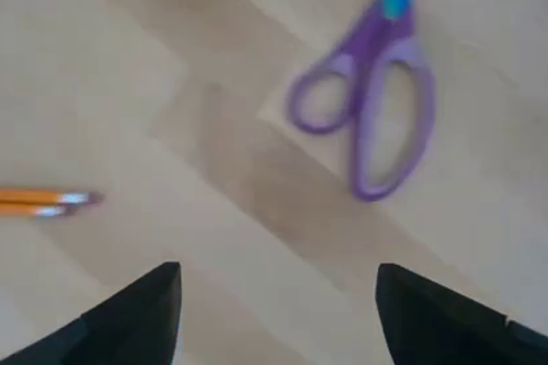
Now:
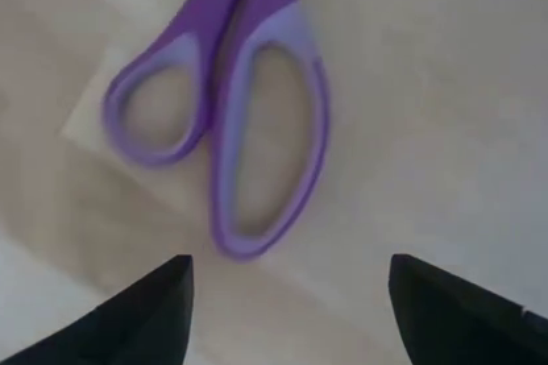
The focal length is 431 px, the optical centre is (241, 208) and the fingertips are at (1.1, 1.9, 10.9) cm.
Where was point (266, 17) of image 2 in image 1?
[395, 44]
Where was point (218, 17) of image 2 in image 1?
[366, 43]
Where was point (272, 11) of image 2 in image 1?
[399, 40]
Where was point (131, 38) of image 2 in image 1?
[307, 57]
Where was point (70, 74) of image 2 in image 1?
[267, 78]
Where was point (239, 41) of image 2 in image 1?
[378, 58]
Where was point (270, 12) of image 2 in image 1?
[398, 40]
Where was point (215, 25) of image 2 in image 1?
[364, 49]
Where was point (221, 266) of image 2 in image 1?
[354, 207]
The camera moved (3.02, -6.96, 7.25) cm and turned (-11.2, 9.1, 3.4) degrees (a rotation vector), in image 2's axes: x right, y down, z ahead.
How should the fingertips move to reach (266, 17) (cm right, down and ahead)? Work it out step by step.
Match in image 1: (395, 44)
Lens distortion: small
Without the rotation = (395, 44) rotated by (11.2, -9.1, -3.4) degrees = (320, -59)
Disparity in y = -59 − 17 = -76 px
Pixels from centre = -59 − 208 = -267 px
Depth = (focal length × move down − pixels from centre × move ahead) / disparity = (431 × (-6.96) − (-267) × 7.25) / (-76) = (-2999.76 − (-1935.75)) / (-76) = -1064.01 / (-76) = 14.0 cm
Right of the camera = (x − centre x) × depth / focal length = (266 − 241) × 14.0 / 431 = 0.8 cm
Down from the camera = (y − centre y) × depth / focal length = (17 − 208) × 14.0 / 431 = -6.2 cm
From the fingertips = (right, down, depth) − fingertips = (0.8, -6.2, 14.0) − (1.1, 1.9, 10.9) = (-0.3, -8.1, 3.1) cm
Between the fingers? no
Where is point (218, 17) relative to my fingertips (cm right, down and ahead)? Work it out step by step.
Match in image 1: (366, 43)
Lens distortion: small
Without the rotation = (366, 43) rotated by (11.2, -9.1, -3.4) degrees = (290, -61)
Disparity in y = -61 − 17 = -78 px
Pixels from centre = -61 − 208 = -269 px
Depth = (focal length × move down − pixels from centre × move ahead) / disparity = (431 × (-6.96) − (-269) × 7.25) / (-78) = (-2999.76 − (-1950.25)) / (-78) = -1049.51 / (-78) = 13.5 cm
Right of the camera = (x − centre x) × depth / focal length = (218 − 241) × 13.5 / 431 = -0.7 cm
Down from the camera = (y − centre y) × depth / focal length = (17 − 208) × 13.5 / 431 = -6.0 cm
From the fingertips = (right, down, depth) − fingertips = (-0.7, -6.0, 13.5) − (1.1, 1.9, 10.9) = (-1.8, -7.9, 2.6) cm
Between the fingers? no
